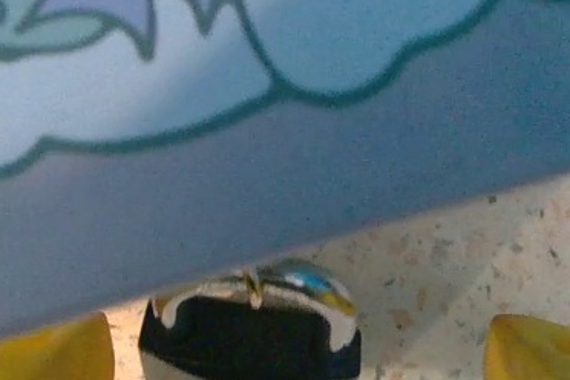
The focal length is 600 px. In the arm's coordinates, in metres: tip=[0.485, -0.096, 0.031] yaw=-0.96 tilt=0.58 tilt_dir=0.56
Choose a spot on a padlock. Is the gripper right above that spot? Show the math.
Padlock: pixel (248, 354)
Where the gripper would land: (296, 347)
Gap right in the picture: about -0.007 m
Gap up in the picture: about 0.002 m
Picture right, in the arm's axes = (cos(yaw), sin(yaw)) = (cos(-0.96), sin(-0.96)) = (0.574, -0.819)
Picture up, in the arm's axes = (-sin(yaw), cos(yaw)) = (0.819, 0.574)
Move = gap right * picture right + gap up * picture up = -0.007 * (0.574, -0.819) + 0.002 * (0.819, 0.574) = (-0.002, 0.007) m
Target = tip + move = (0.485, -0.096) + (-0.002, 0.007) = (0.483, -0.089) m
Distance to move = sqrt((-0.002)^2 + 0.007^2) = 0.007 m
Lined up (within 0.02 m)? 0.007 < 0.02, so yes
